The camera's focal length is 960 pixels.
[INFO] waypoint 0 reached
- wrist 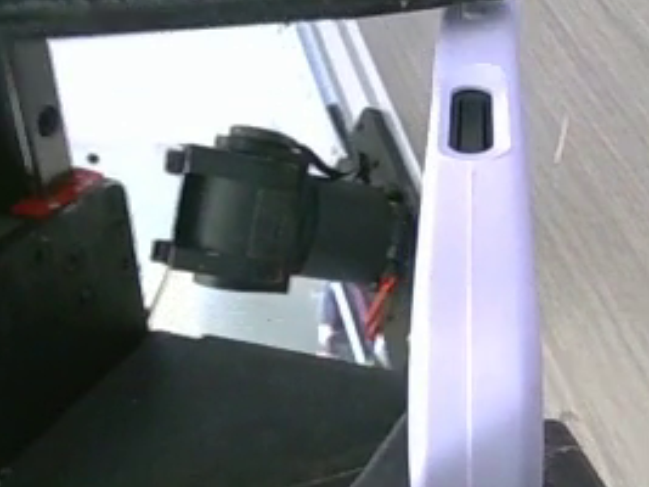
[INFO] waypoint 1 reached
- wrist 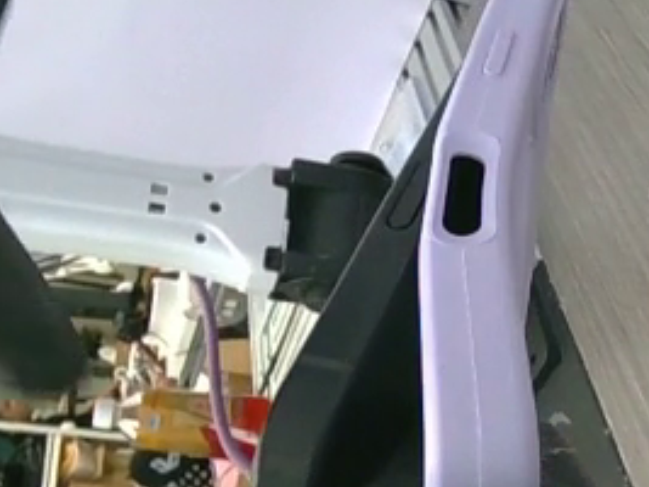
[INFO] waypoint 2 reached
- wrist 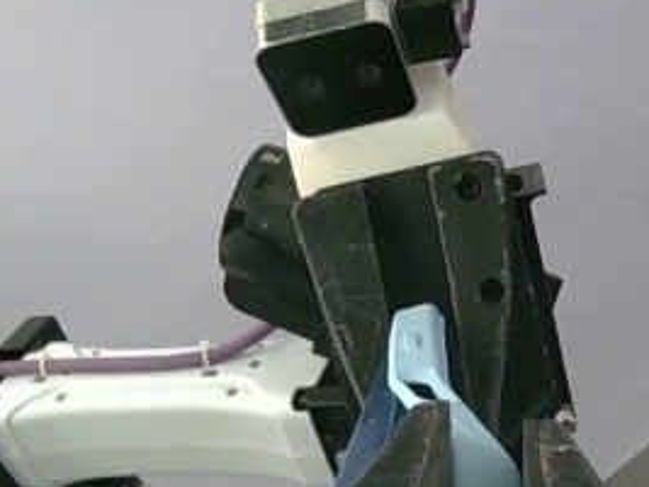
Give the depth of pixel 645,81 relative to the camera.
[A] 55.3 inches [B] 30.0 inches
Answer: [B] 30.0 inches
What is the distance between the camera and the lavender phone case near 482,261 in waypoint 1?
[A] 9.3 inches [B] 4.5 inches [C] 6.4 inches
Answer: [B] 4.5 inches
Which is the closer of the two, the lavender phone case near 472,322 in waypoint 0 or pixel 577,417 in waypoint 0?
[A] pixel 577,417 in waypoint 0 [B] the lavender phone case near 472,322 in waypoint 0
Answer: [B] the lavender phone case near 472,322 in waypoint 0
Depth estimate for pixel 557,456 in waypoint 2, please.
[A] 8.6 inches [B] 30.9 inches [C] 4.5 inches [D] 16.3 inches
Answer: [C] 4.5 inches
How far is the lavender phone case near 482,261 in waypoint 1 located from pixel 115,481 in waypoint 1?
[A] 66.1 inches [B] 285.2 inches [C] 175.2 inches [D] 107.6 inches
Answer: [C] 175.2 inches
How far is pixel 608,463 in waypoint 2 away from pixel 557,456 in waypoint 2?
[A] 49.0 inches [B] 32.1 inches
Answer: [B] 32.1 inches
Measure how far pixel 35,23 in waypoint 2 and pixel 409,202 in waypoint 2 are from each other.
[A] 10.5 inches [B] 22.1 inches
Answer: [B] 22.1 inches
